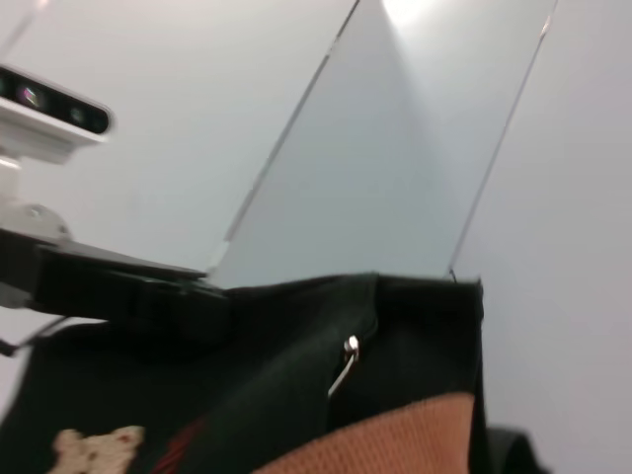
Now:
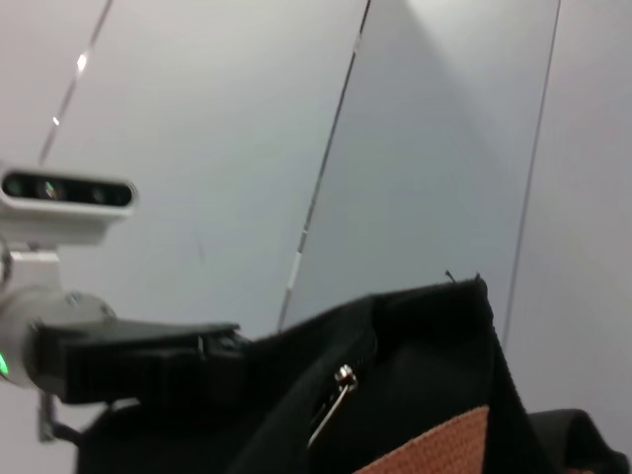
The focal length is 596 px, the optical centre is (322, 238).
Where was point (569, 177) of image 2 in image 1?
[502, 221]
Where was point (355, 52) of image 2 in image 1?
[328, 54]
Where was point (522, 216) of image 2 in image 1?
[452, 247]
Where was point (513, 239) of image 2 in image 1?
[439, 265]
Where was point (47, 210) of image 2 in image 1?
[23, 116]
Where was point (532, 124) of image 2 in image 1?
[480, 165]
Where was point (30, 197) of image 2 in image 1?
[9, 98]
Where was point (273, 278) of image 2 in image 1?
[195, 249]
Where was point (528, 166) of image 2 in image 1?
[468, 202]
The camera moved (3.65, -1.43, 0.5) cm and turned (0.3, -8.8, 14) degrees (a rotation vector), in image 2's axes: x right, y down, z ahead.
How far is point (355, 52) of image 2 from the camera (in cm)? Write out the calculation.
Same point in image 1: (328, 54)
Lens distortion: small
Without the rotation = (328, 54) rotated by (-0.3, 8.8, -14) degrees = (374, 49)
Parallax in x = 374 − 355 = 19 px
Pixels from centre = 374 − 322 = 52 px
Depth = (focal length × move right − pixels from centre × move ahead) / parallax = (596 × 3.65 − 52 × 0.5) / 19 = (2175.4 − 26) / 19 = 2149.4 / 19 = 113.1 cm
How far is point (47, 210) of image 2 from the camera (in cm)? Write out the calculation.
Same point in image 1: (23, 116)
Lens distortion: small
Without the rotation = (23, 116) rotated by (-0.3, 8.8, -14) degrees = (111, 187)
Parallax in x = 111 − 47 = 64 px
Pixels from centre = 111 − 322 = -211 px
Depth = (focal length × move right − pixels from centre × move ahead) / parallax = (596 × 3.65 − (-211) × 0.5) / 64 = (2175.4 − (-105.5)) / 64 = 2280.9 / 64 = 35.6 cm
